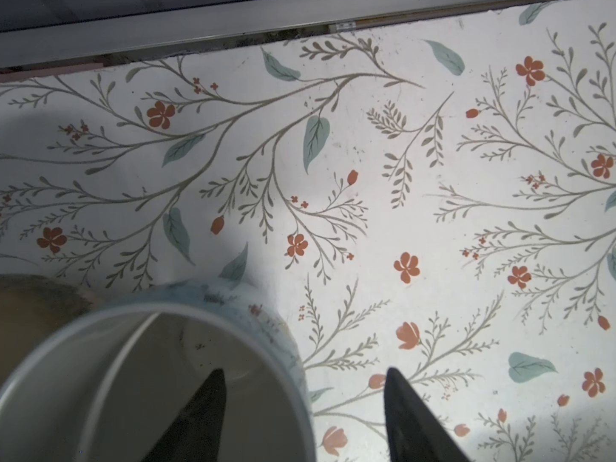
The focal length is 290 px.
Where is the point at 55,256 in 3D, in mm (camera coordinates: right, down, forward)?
(-147, 14, 165)

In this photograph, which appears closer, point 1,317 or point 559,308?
point 1,317

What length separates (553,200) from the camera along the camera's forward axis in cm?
18.9

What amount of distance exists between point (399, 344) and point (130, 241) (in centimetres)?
17.4

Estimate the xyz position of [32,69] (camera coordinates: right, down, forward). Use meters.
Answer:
(-0.176, -0.097, 0.177)

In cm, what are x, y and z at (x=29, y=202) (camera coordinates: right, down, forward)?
(-16.2, -1.5, 16.4)

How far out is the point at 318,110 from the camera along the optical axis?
176 millimetres

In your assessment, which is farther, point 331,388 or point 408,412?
point 331,388

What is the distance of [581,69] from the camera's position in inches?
7.47

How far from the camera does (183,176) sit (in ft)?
0.559

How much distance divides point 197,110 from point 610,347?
0.300m

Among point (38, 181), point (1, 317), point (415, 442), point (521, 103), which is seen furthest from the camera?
point (521, 103)

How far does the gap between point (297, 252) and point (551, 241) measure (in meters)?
0.165

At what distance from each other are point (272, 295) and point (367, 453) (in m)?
0.108

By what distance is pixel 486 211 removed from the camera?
18.5 cm

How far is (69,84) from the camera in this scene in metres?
0.166

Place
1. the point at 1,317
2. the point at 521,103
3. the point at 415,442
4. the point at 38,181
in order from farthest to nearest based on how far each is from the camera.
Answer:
the point at 521,103
the point at 38,181
the point at 1,317
the point at 415,442

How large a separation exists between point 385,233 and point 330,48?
0.373ft

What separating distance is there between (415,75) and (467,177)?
0.229 ft

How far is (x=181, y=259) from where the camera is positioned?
0.560 ft

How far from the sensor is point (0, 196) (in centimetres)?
16.3

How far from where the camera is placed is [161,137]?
0.555 ft

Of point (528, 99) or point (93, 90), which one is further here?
point (528, 99)
